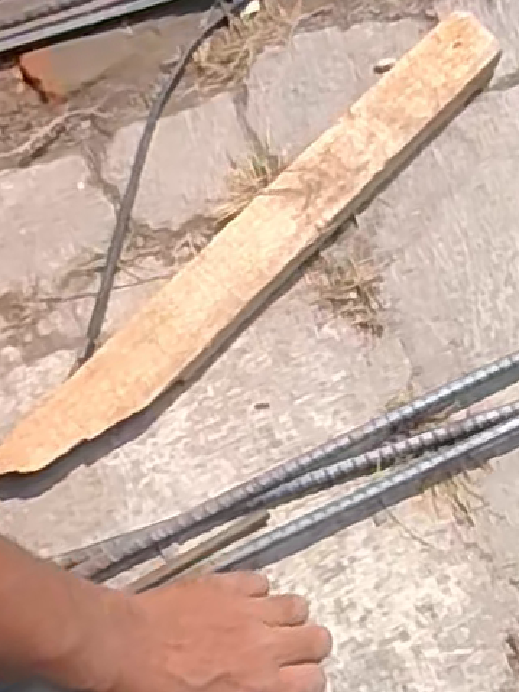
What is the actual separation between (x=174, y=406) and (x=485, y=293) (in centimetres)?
25.1

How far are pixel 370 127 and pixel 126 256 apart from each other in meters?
0.21

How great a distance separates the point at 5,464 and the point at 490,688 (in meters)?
0.35

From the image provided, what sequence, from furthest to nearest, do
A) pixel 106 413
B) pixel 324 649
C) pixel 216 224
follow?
1. pixel 216 224
2. pixel 106 413
3. pixel 324 649

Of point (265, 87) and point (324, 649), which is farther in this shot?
point (265, 87)

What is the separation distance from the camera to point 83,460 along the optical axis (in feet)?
2.08

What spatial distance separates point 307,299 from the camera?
0.68m

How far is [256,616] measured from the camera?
1.721 ft

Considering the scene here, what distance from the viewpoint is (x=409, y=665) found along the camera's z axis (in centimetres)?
57.8

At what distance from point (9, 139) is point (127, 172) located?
107mm

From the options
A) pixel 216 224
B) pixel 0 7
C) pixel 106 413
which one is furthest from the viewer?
pixel 0 7

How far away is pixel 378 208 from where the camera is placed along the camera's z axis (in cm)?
71.2

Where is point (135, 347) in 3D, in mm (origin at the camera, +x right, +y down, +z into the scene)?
(-87, 1, 635)

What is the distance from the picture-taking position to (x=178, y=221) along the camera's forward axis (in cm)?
70.8

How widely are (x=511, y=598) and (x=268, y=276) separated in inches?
11.10

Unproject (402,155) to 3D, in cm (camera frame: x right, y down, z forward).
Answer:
(11.4, -15.2, 71.6)

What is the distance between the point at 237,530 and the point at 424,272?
246 mm

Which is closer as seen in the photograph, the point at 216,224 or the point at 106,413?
the point at 106,413

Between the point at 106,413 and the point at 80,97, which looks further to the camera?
the point at 80,97

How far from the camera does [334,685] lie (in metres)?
0.57

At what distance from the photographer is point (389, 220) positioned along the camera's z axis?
0.71 meters

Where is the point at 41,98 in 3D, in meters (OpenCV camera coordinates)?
(-0.180, -0.204, 0.758)

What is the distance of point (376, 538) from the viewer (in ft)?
2.00
